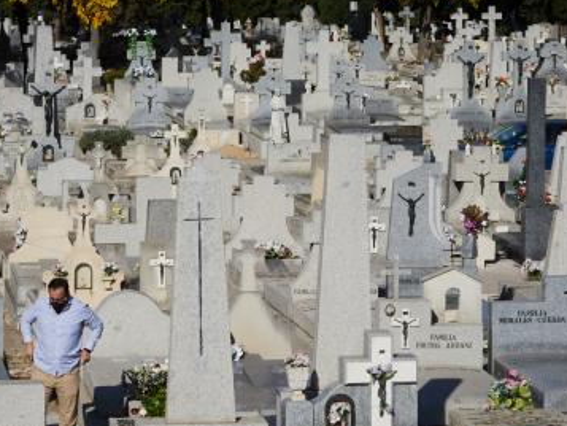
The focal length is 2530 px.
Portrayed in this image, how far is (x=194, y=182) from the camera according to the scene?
16.9 m

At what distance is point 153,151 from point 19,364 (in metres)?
11.1

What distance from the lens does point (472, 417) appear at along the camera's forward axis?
18.1 m

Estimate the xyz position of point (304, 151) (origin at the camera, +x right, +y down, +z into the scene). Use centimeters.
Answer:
(27, -81, 3372)

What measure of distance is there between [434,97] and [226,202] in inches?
722

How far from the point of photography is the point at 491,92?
4444 centimetres

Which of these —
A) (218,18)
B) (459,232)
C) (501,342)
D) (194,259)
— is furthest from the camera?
(218,18)

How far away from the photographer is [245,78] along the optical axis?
47.3 meters

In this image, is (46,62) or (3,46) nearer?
(46,62)

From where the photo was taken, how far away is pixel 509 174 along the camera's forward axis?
1244 inches

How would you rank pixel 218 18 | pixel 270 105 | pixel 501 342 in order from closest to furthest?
pixel 501 342
pixel 270 105
pixel 218 18

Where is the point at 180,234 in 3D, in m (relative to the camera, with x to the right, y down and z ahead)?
(-0.68, 0.14, 16.75)

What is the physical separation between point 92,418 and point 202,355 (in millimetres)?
2094

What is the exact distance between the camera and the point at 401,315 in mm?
20248

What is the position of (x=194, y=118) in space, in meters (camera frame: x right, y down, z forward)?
(-1.41, -1.50, 40.07)

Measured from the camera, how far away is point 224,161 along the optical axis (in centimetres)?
2808

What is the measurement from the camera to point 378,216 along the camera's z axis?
25591 mm

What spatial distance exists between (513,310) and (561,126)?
16734mm

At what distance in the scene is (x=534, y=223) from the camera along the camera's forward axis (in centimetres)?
2683

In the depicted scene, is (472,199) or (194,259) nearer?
(194,259)

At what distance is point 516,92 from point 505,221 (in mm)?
12153

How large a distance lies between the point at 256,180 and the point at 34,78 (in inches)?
785

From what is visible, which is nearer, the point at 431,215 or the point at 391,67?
the point at 431,215
